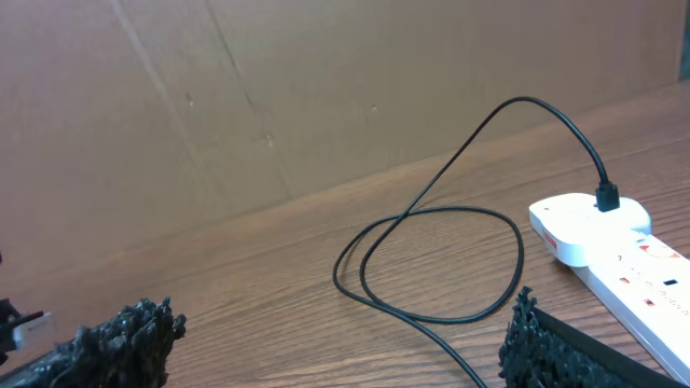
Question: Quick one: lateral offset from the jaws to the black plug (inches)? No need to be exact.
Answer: right by 8

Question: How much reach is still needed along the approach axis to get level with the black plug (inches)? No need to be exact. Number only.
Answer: 7

